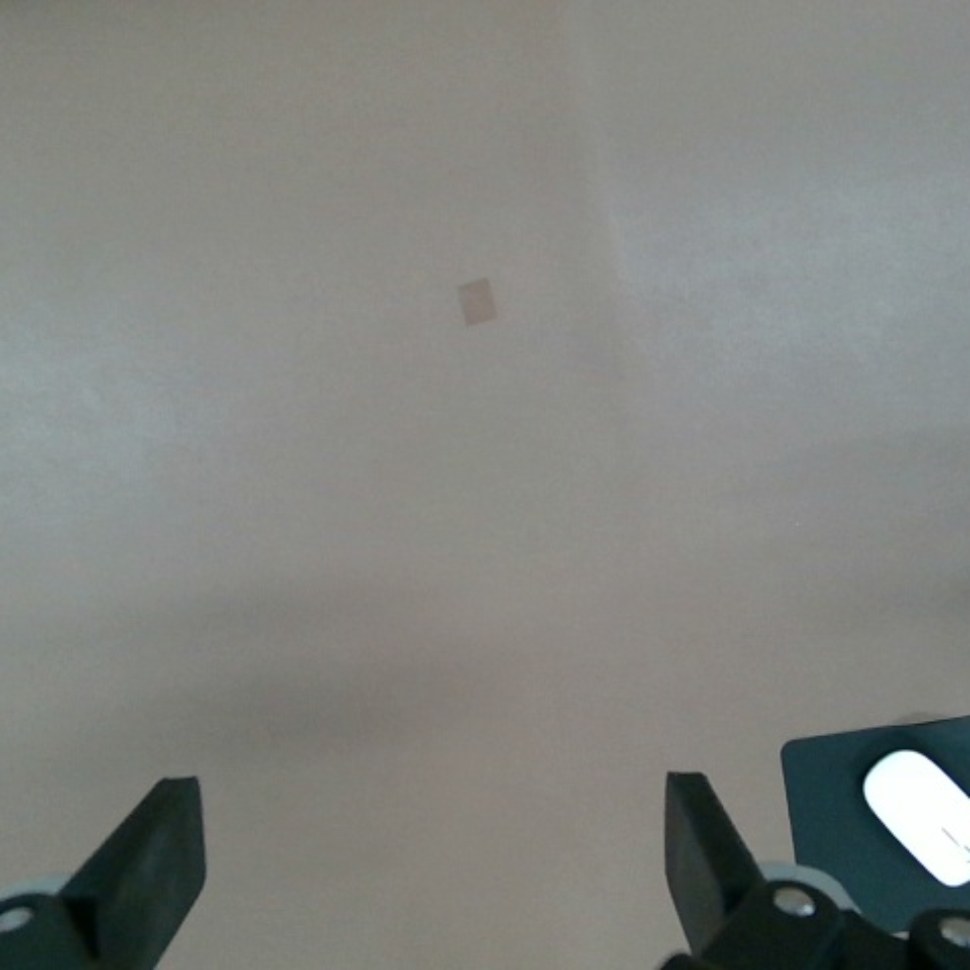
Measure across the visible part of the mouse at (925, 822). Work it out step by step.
True span: about 5.7 cm
Opposite edges: (904, 844), (959, 789)
Span in pixels = sqrt((959 - 904)^2 + (844 - 789)^2) = 78 px
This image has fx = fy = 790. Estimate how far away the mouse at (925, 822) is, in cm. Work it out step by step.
Distance from the camera = focal length * true span / span in pixels = 790 * 5.7 / 78 = 57.7 cm
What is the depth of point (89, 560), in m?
0.59
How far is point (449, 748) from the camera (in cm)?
59.4
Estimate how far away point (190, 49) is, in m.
0.55
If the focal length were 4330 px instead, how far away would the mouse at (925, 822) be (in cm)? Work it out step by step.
Distance from the camera = focal length * true span / span in pixels = 4330 * 5.7 / 78 = 316.4 cm
